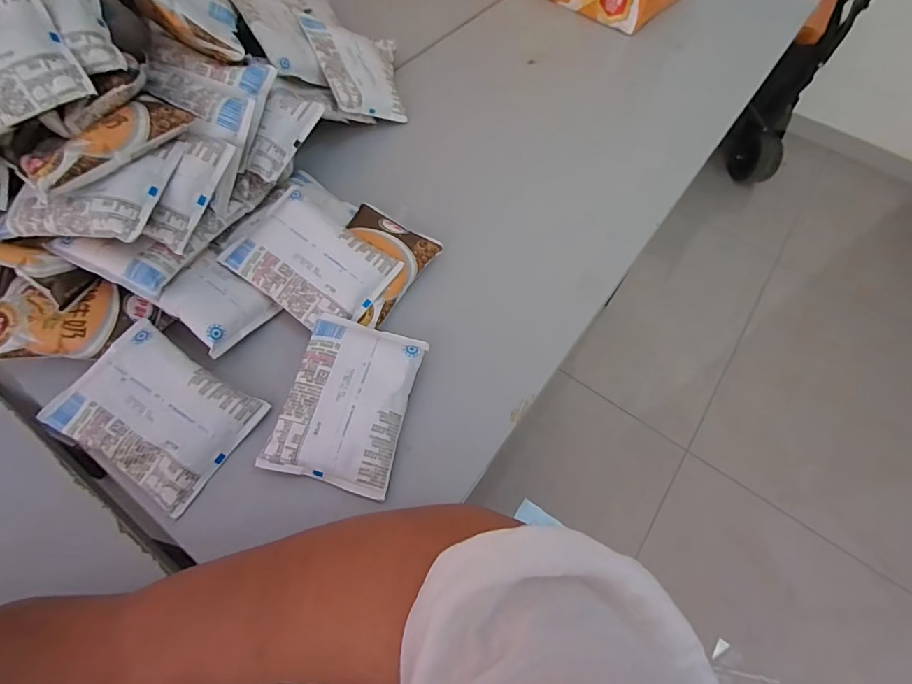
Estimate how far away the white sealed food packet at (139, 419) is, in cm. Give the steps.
Edges: (92, 364), (223, 463)
True size ≈ 12.6 cm
Size in the image = √((223 − 92)² + (463 − 364)²) = 164 px
Focal length ≈ 460 px
Depth = focal length × true size ÷ size in the image = 460 × 12.6 ÷ 164 = 35.3 cm
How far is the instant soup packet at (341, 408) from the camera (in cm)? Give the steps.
Edges: (362, 325), (317, 480)
True size ≈ 12.9 cm
Size in the image = √((362 − 317)² + (480 − 325)²) = 161 px
Depth = focal length × true size ÷ size in the image = 460 × 12.9 ÷ 161 = 36.9 cm
